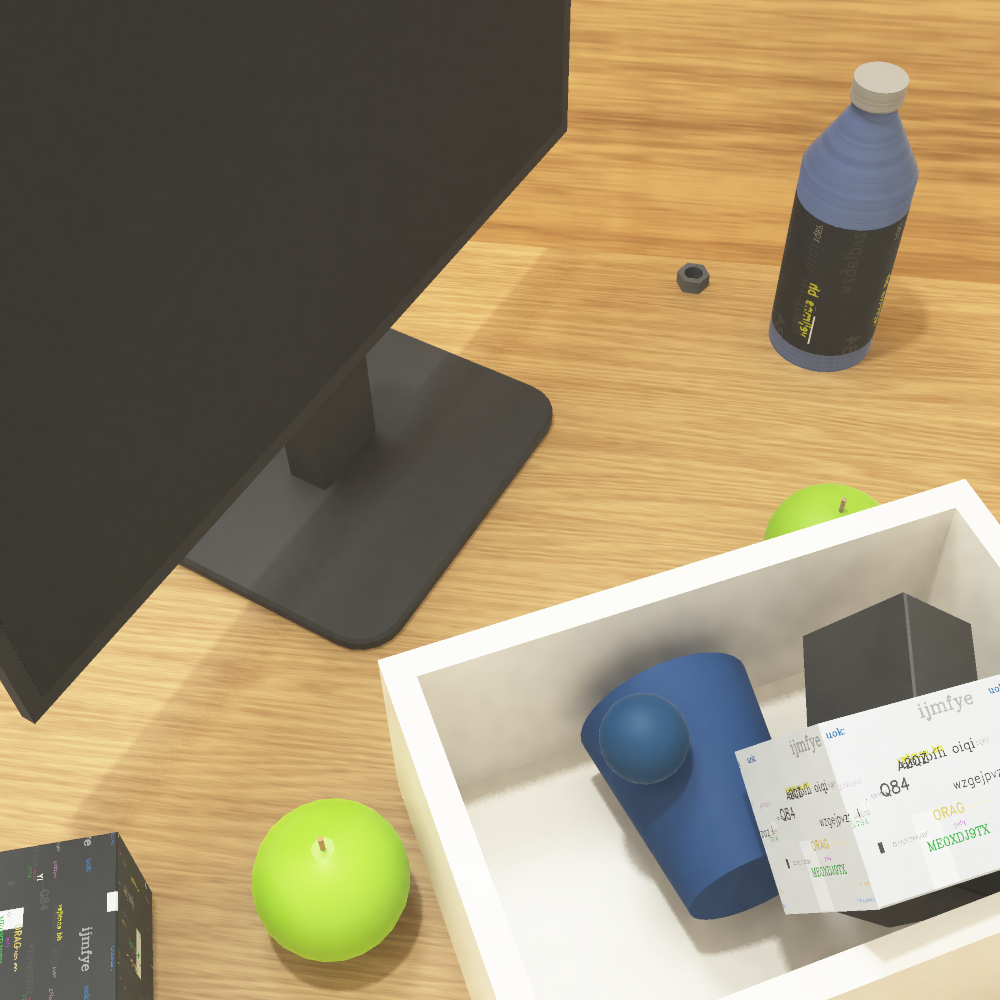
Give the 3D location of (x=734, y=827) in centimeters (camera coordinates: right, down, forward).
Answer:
(10.3, 14.3, 57.9)

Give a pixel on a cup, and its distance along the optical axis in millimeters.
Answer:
(704, 790), 589 millimeters

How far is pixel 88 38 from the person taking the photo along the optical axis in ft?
1.53

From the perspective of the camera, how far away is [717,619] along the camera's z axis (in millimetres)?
640

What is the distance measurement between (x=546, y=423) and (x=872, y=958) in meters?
0.41

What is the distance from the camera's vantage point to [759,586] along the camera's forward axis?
2.065 ft

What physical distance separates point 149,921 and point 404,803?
0.14 metres

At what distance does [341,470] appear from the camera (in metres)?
0.80

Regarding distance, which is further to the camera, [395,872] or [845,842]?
[395,872]

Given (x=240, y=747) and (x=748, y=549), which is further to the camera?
(x=240, y=747)

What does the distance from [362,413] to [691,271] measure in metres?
0.27

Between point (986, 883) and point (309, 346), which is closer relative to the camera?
point (986, 883)

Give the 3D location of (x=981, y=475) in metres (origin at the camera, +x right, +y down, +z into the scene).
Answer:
(0.293, -0.015, 0.805)

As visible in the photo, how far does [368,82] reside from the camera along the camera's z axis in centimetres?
63.9

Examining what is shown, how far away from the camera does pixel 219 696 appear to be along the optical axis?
717 mm

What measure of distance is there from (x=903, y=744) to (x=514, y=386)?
1.343 feet

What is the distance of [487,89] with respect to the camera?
75.2cm

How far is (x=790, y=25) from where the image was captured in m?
0.90

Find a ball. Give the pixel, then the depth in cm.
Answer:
(644, 738), 56.7 cm
